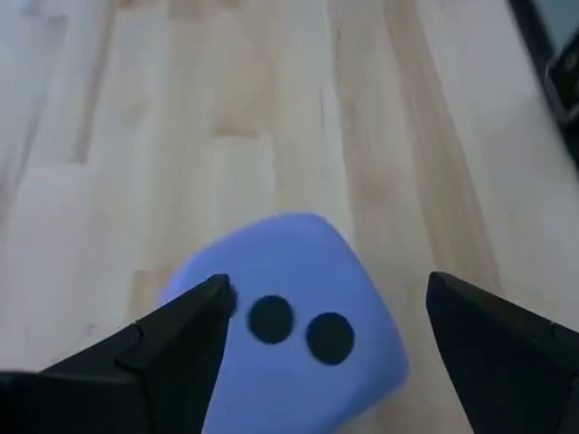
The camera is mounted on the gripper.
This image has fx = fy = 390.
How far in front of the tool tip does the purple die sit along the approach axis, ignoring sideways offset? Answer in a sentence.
Only counting the approach direction, the purple die is forward of the fingertip plane by 1 cm.
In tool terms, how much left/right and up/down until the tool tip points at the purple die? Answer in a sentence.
Aligning the claw with the purple die in the gripper's frame takes 0 cm to the left and 3 cm down.
